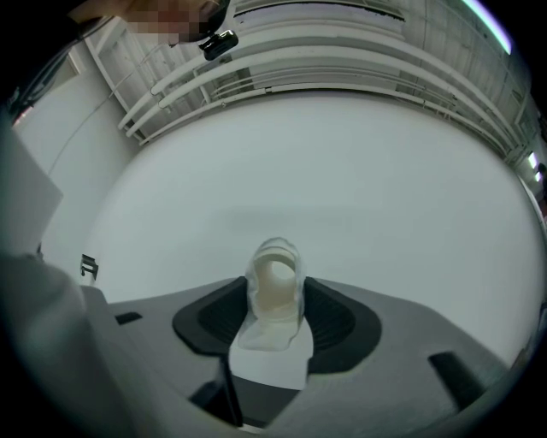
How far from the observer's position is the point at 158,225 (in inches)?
14.30

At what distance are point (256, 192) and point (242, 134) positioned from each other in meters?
0.417

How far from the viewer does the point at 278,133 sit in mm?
502

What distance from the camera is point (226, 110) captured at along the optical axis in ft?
3.065

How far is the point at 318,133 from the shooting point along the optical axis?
1.483ft

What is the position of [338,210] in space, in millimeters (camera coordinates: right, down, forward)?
(143, -11, 269)

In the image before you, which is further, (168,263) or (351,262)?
(168,263)

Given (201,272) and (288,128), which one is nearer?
(201,272)

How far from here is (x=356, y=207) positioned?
26.4 cm

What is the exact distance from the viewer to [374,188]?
0.279 metres

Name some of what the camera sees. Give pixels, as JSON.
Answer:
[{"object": "roll", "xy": [274, 289]}]

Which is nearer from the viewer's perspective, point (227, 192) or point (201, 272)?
point (201, 272)

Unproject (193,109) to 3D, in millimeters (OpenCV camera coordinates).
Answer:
(-1053, -1388, 1227)

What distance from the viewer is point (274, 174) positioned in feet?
1.194

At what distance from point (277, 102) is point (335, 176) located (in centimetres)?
90.8

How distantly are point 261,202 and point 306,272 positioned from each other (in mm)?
191

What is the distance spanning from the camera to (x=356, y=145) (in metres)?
0.377

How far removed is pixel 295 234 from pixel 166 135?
1.855 meters
